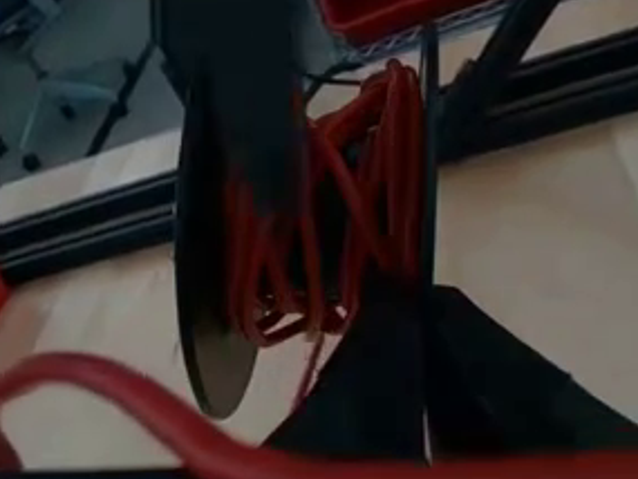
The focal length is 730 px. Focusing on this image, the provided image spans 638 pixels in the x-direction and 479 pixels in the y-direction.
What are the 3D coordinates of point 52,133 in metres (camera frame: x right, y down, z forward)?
(-1.115, -0.450, 3.089)

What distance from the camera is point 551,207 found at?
0.438 m

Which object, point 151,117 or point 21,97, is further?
point 21,97

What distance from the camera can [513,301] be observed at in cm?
39.8

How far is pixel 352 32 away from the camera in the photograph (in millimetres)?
1811

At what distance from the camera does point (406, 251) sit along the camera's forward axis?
116 mm

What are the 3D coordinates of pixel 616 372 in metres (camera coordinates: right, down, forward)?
(0.142, 0.063, 0.341)

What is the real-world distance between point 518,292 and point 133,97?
2866 mm

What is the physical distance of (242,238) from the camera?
0.124 m

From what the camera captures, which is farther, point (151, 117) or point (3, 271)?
point (151, 117)

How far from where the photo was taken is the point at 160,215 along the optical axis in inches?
23.21

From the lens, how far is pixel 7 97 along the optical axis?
3.583m

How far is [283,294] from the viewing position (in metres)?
0.127

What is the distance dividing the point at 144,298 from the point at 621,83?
0.369 m

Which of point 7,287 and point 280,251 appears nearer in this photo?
point 280,251

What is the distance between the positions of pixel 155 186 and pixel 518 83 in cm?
30.9

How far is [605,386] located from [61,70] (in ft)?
11.478

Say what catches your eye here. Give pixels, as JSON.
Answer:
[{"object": "small coil", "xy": [350, 202]}]
